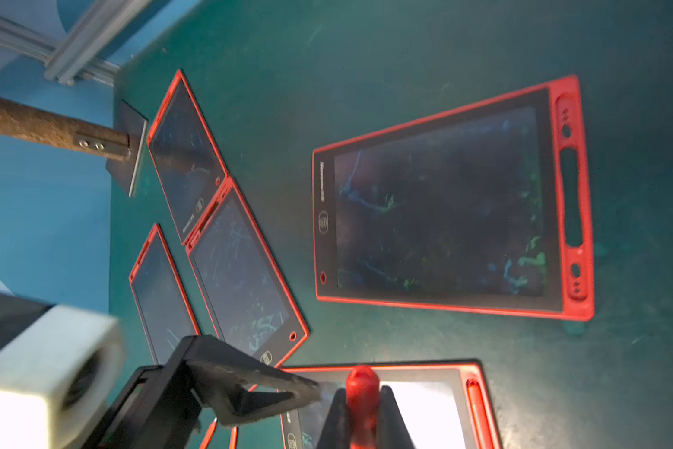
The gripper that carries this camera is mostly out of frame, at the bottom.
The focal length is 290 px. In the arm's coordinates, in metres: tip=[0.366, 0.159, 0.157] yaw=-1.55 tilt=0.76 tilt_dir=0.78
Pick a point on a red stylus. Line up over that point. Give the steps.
Red stylus: pixel (362, 431)
Where the gripper would land: (371, 414)
Offset right in the picture ≈ 0.000 m
Offset up in the picture ≈ -0.003 m
Picture right, in the arm's axes = (cos(yaw), sin(yaw)) = (cos(-1.55), sin(-1.55)) = (0.021, -1.000)
Picture up, in the arm's axes = (-sin(yaw), cos(yaw)) = (1.000, 0.021)
Move = offset right · picture right + offset up · picture up = 0.000 · (0.021, -1.000) + (-0.003) · (1.000, 0.021) = (-0.003, 0.000) m
Goal = tip + move = (0.366, 0.159) + (-0.003, 0.000) = (0.363, 0.159) m
Distance to move = √((-0.003)² + 0.000²) = 0.003 m
Lined up to begin with (within 0.02 m)? 0.003 < 0.02, so yes
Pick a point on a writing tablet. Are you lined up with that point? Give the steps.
Writing tablet: pixel (449, 211)
Where the gripper would land: (371, 414)
Offset right in the picture ≈ -0.014 m, after correcting for the viewing angle (in raw pixels, the point is right of the landing spot)
Offset up in the picture ≈ 0.085 m
Picture right, in the arm's axes = (cos(yaw), sin(yaw)) = (cos(-1.55), sin(-1.55)) = (0.021, -1.000)
Picture up, in the arm's axes = (-sin(yaw), cos(yaw)) = (1.000, 0.021)
Move = offset right · picture right + offset up · picture up = -0.014 · (0.021, -1.000) + 0.085 · (1.000, 0.021) = (0.085, 0.016) m
Goal = tip + move = (0.366, 0.159) + (0.085, 0.016) = (0.451, 0.175) m
Distance to move = √(0.085² + 0.016²) = 0.086 m
Lined up (within 0.02 m)? 0.086 ≥ 0.02, so no
